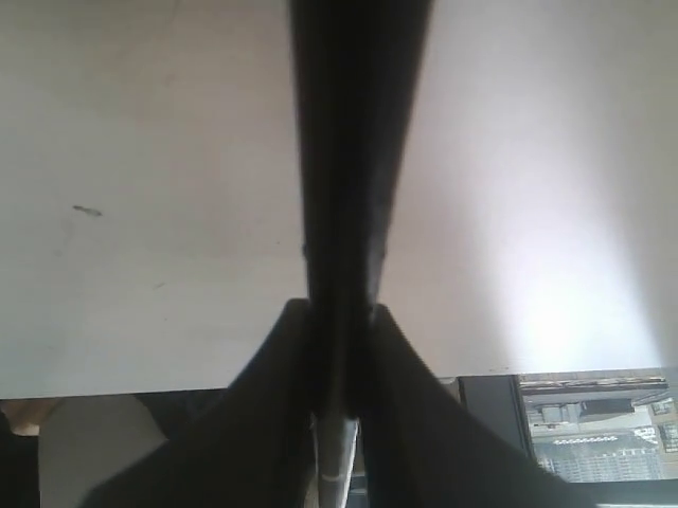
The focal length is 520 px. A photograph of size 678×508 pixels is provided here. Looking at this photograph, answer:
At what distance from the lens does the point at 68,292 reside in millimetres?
189

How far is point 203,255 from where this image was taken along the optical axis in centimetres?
17.5

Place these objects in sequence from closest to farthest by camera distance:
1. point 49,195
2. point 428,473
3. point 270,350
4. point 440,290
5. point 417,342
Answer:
1. point 428,473
2. point 270,350
3. point 49,195
4. point 440,290
5. point 417,342

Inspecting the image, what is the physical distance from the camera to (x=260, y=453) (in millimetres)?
66

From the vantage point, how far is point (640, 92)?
0.119 metres

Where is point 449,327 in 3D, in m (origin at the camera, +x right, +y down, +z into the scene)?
(0.059, 0.051, 0.276)

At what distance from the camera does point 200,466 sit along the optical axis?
62mm

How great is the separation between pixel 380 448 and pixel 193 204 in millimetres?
91

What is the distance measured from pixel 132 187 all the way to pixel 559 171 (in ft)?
0.381

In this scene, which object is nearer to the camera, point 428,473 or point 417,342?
point 428,473

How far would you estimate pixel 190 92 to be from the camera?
10.9 cm

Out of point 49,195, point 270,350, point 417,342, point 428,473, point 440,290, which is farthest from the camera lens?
point 417,342

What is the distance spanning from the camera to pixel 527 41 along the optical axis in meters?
0.103

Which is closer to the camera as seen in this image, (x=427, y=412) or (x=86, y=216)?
(x=427, y=412)

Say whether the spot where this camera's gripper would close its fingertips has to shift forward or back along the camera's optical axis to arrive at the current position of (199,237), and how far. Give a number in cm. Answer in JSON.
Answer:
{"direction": "forward", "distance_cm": 4.4}

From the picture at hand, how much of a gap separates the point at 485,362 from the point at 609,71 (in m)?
0.268

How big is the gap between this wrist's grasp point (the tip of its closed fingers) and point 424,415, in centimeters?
4.5

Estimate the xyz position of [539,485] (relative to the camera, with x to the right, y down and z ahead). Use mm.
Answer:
(23, 29, 61)

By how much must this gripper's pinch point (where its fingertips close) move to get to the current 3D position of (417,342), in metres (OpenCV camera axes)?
(0.046, 0.031, 0.174)

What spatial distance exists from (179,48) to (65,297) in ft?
0.435

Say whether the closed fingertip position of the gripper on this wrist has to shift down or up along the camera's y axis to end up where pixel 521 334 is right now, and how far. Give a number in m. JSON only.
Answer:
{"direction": "down", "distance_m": 0.027}

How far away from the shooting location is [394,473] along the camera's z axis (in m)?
0.067

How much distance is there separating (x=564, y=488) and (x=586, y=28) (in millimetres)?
82

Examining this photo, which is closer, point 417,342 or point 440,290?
point 440,290

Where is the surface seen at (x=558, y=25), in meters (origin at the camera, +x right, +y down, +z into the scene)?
(0.042, -0.039, 0.100)

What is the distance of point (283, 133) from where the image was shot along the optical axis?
0.123 metres

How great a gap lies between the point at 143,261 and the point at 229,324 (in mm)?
74
